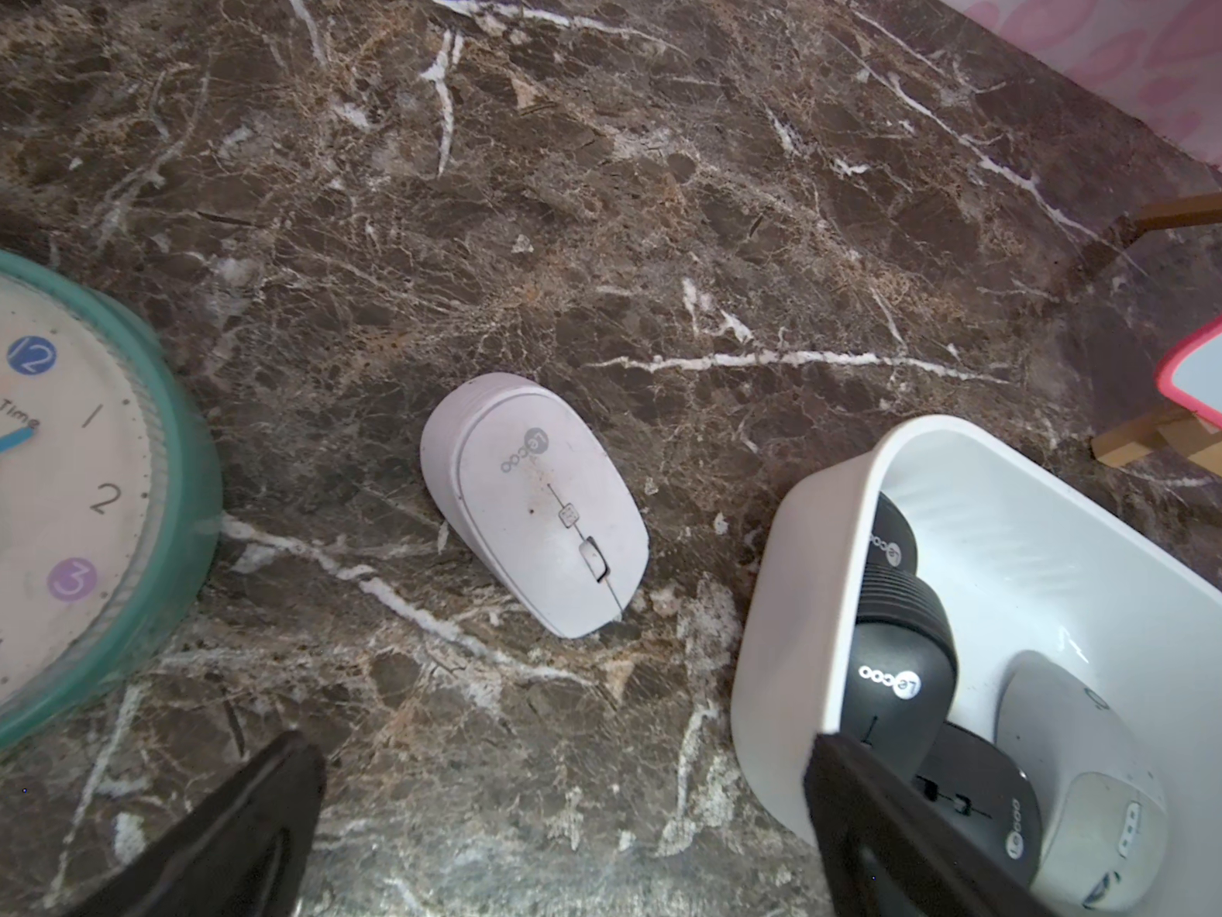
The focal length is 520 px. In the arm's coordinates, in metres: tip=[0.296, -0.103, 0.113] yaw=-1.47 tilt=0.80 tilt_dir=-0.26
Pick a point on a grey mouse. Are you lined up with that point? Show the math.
Grey mouse: pixel (1061, 725)
Where the gripper would land if it went straight down: (471, 689)
Offset right in the picture ≈ 0.275 m
Offset up in the picture ≈ -0.025 m
Picture right, in the arm's axes = (cos(yaw), sin(yaw)) = (cos(-1.47), sin(-1.47)) = (0.101, -0.995)
Picture up, in the arm's axes = (-sin(yaw), cos(yaw)) = (0.995, 0.101)
Move = offset right × picture right + offset up × picture up = 0.275 × (0.101, -0.995) + (-0.025) × (0.995, 0.101) = (0.003, -0.276) m
Target = tip + move = (0.296, -0.103) + (0.003, -0.276) = (0.299, -0.379) m
Distance to move = √(0.003² + (-0.276)²) = 0.276 m
Lined up (within 0.02 m)? 0.276 ≥ 0.02, so no
